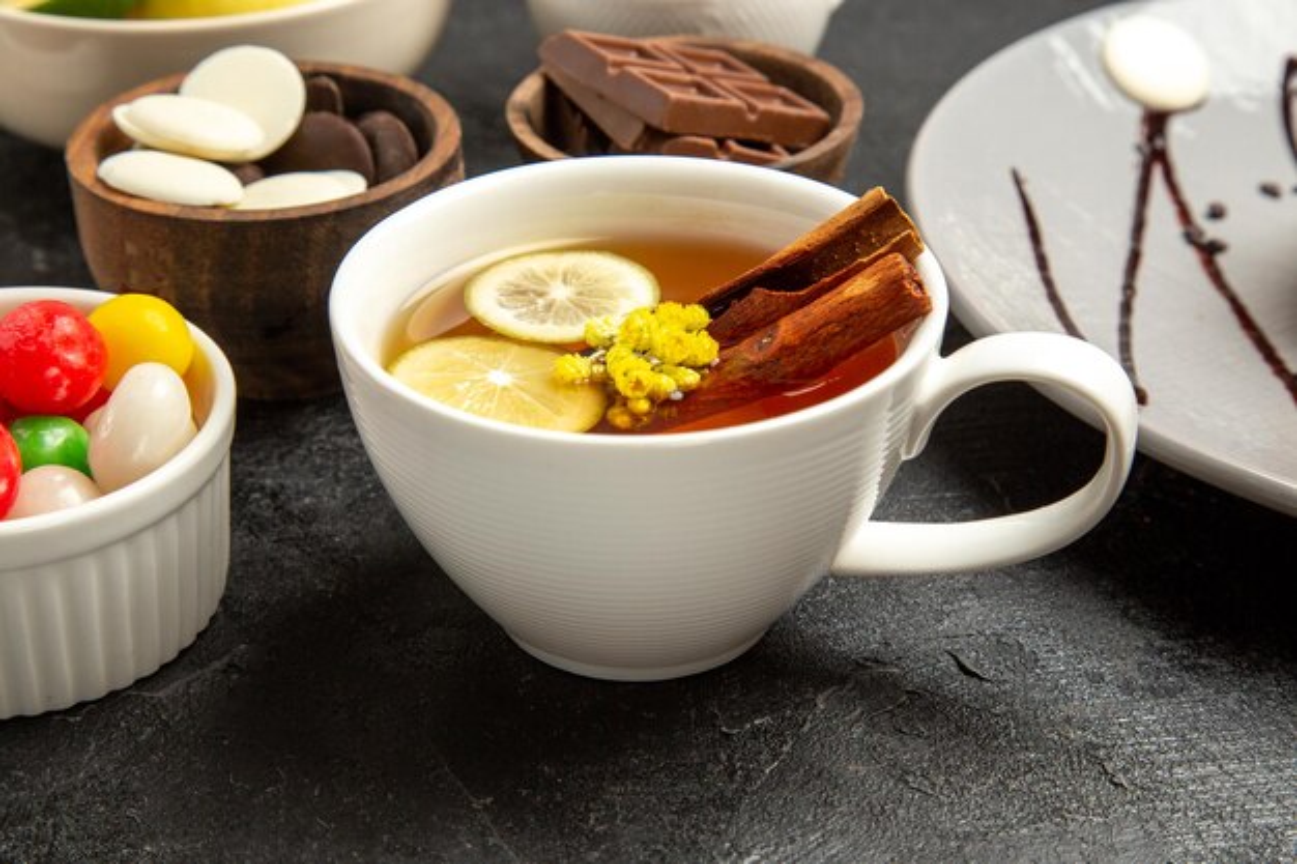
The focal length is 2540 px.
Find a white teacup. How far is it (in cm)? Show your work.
Pixel: (697, 492)
Opposite edges: (342, 380), (1107, 504)
Size in pixels = √((1107 - 342)² + (504 - 380)²) = 775 px
Physical size ≈ 12.6 cm
Distance = focal length · physical size / size in pixels = 2540 · 12.6 / 775 = 41.3 cm
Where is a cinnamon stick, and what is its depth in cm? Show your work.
Pixel: (806, 340)
Opposite edges: (649, 429), (918, 278)
Size in pixels = √((918 - 649)² + (429 - 278)²) = 308 px
Physical size ≈ 5.2 cm
Distance = focal length · physical size / size in pixels = 2540 · 5.2 / 308 = 42.9 cm
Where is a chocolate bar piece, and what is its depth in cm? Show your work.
Pixel: (686, 88)
Opposite edges: (541, 46), (827, 127)
Size in pixels = √((827 - 541)² + (127 - 46)²) = 297 px
Physical size ≈ 6.3 cm
Distance = focal length · physical size / size in pixels = 2540 · 6.3 / 297 = 53.9 cm
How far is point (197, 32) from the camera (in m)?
0.552
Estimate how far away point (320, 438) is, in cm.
50.6
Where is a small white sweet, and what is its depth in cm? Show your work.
Pixel: (191, 127)
Opposite edges: (112, 112), (264, 141)
Size in pixels = √((264 - 112)² + (141 - 112)²) = 155 px
Physical size ≈ 3.1 cm
Distance = focal length · physical size / size in pixels = 2540 · 3.1 / 155 = 50.8 cm
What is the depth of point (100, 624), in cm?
43.0
